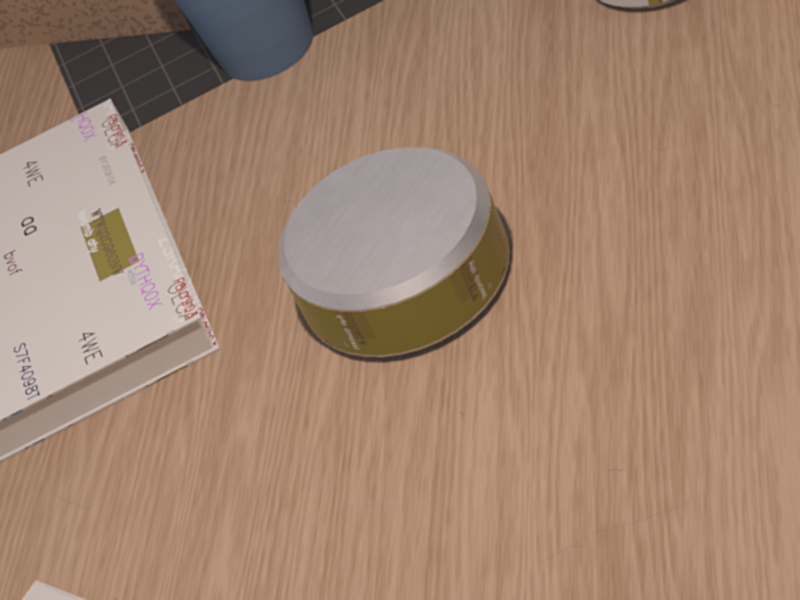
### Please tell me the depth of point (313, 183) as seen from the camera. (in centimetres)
The distance between the lens and point (313, 183) is 72.6 cm.

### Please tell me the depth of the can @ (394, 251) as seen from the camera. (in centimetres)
The distance between the lens and the can @ (394, 251) is 62.7 cm.

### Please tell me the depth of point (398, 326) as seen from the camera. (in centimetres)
The distance between the lens and point (398, 326) is 62.4 cm.

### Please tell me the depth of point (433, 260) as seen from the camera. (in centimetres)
The distance between the lens and point (433, 260) is 61.7 cm.

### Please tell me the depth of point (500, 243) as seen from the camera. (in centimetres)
The distance between the lens and point (500, 243) is 64.1 cm.

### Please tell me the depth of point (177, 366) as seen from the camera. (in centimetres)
The distance between the lens and point (177, 366) is 67.4 cm.

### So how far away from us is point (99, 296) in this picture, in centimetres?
Point (99, 296) appears at a camera distance of 68.9 cm.

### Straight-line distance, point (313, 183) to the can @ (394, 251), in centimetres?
Taking depth into account, point (313, 183) and the can @ (394, 251) are 10.9 cm apart.

